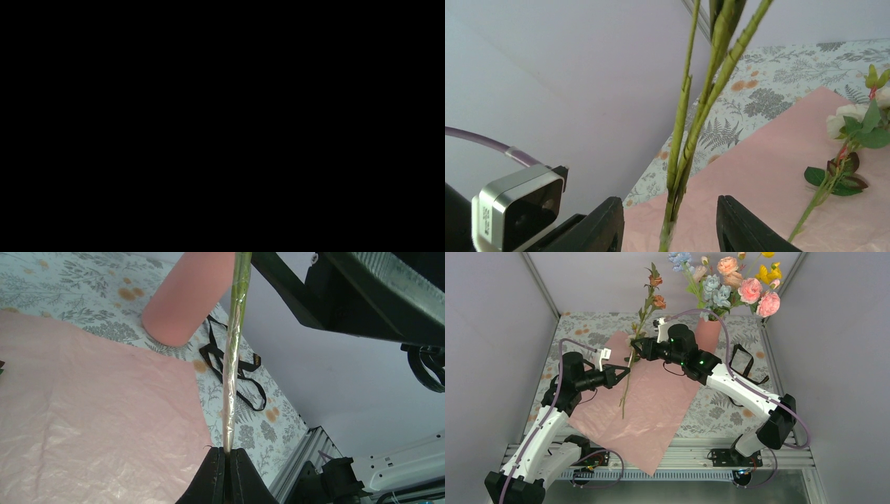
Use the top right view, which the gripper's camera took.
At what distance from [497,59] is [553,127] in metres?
0.176

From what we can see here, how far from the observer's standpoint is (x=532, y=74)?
48.9 centimetres

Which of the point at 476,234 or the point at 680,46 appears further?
the point at 680,46

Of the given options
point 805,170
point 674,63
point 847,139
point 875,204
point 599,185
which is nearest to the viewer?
point 875,204

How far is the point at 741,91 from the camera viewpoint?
2.004 ft

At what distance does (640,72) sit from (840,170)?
1.638 ft

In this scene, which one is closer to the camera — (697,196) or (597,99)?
(697,196)

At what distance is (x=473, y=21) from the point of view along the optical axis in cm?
41.9

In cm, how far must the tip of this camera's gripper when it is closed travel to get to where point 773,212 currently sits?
35.9

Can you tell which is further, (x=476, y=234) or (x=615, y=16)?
(x=615, y=16)

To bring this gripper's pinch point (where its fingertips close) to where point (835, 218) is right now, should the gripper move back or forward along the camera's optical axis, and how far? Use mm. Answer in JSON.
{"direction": "forward", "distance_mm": 233}

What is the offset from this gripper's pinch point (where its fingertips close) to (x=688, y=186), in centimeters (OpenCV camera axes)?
(4.6, 10.5, 43.9)

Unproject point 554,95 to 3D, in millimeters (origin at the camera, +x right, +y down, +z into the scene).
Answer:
(-265, -76, 522)

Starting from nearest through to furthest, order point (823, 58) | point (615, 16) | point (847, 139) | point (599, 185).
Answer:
point (847, 139), point (823, 58), point (615, 16), point (599, 185)

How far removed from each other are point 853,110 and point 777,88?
0.203 meters

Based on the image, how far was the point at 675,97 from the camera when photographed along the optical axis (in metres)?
0.712

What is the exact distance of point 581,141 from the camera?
22.82 inches

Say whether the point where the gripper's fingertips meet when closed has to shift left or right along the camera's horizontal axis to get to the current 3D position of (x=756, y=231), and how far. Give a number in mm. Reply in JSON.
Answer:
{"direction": "right", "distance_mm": 23}

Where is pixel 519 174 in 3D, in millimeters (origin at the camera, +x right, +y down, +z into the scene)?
(-99, 31, 148)

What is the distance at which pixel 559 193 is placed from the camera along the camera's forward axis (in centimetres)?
16.4

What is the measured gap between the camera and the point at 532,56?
18.96 inches

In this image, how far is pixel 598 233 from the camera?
67 millimetres

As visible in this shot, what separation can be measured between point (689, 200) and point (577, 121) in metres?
0.333

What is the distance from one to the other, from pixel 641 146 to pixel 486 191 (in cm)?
55.1

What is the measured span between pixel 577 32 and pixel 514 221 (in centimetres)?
49.1

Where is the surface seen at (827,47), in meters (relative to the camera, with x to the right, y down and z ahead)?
(0.368, -0.187, 0.517)

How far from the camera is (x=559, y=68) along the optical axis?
1.693ft
